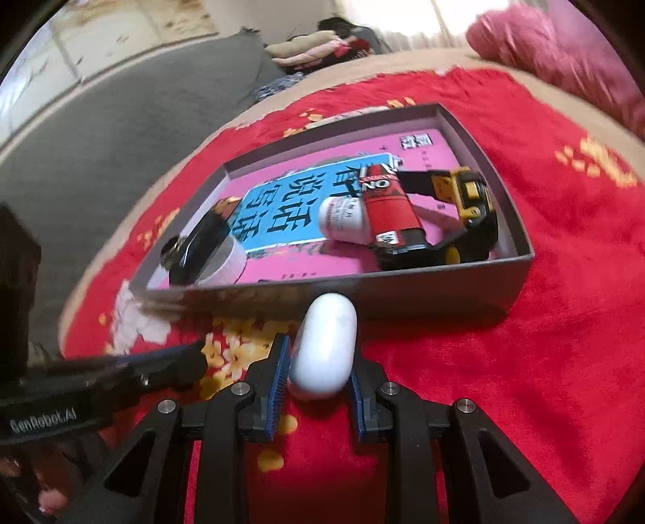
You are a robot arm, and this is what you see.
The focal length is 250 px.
**Question:** From this vantage point, how far off is point [317, 83] (inches)?
**Answer:** Approximately 30.4 inches.

**Question:** Point [467, 221] — depth (inches)?
**Answer:** 3.4 inches, roughly.

**Question:** Is it more than 4 inches from the camera to point [384, 146]? Write 1 for yes and 0 for no.
**Answer:** 1

**Question:** How much distance separates the camera from point [248, 275] (inches)?
**Answer:** Roughly 6.8 inches.

**Question:** Give me the range from the camera to the white oval earbud case @ [327, 323]. In inches, please.
**Answer:** Estimated at 3.7 inches.

